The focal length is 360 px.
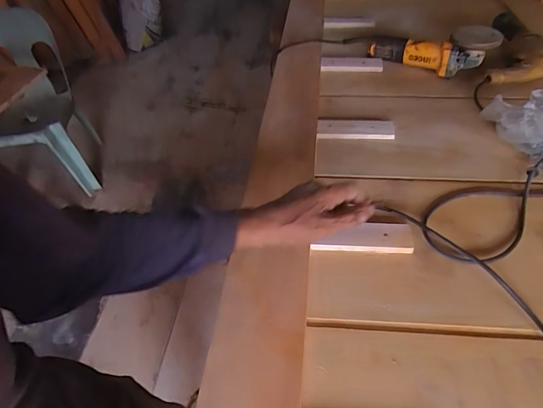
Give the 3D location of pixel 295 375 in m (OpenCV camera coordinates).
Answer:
(0.029, 0.193, 0.415)

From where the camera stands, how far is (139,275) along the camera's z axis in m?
0.429

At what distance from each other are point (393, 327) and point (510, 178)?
354 millimetres

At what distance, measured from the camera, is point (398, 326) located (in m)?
0.450

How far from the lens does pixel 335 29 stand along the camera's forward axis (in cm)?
102.5

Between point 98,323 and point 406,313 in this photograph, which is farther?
point 98,323

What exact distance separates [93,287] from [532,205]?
0.629 metres

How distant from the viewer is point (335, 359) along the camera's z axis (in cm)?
43.3

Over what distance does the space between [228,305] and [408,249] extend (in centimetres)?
26.4

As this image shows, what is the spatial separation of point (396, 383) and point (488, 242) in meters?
0.254

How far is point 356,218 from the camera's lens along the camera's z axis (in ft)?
1.425

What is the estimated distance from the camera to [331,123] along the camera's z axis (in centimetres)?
70.5

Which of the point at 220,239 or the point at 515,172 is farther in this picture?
the point at 515,172

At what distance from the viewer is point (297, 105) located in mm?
777

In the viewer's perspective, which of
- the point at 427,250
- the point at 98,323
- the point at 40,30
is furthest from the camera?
the point at 40,30

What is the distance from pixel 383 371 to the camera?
41.7cm

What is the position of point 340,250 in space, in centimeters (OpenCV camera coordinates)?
(10.3, 6.8, 52.6)

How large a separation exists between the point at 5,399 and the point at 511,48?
1065mm

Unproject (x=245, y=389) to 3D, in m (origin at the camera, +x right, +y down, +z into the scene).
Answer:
(-0.027, 0.204, 0.412)

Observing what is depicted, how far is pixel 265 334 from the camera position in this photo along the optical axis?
0.449m

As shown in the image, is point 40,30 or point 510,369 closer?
point 510,369

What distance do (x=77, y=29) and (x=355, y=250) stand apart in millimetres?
2656

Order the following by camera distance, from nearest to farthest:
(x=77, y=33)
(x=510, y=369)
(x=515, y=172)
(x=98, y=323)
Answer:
(x=510, y=369)
(x=515, y=172)
(x=98, y=323)
(x=77, y=33)
